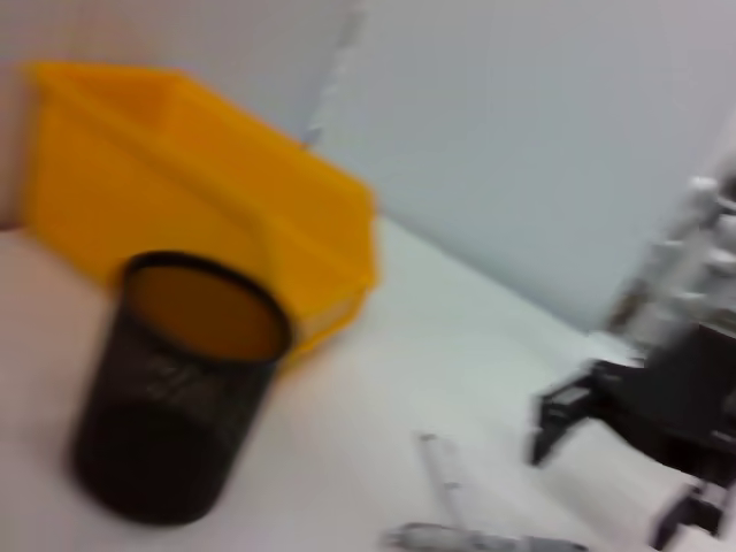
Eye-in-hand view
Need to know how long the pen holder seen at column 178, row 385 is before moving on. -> 12.6 centimetres.
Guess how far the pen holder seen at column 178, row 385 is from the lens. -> Maybe 29.3 centimetres.
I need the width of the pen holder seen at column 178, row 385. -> Somewhere near 7.5 centimetres.
